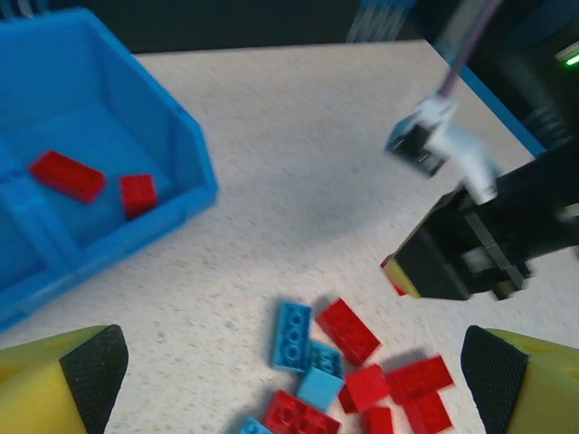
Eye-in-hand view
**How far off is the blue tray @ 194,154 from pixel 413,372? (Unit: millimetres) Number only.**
311

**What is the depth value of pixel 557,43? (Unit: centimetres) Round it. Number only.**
15

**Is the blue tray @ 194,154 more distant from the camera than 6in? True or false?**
True

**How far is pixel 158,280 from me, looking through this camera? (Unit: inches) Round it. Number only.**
14

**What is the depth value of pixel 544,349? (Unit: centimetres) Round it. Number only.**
8

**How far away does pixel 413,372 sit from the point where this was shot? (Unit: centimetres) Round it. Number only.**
36

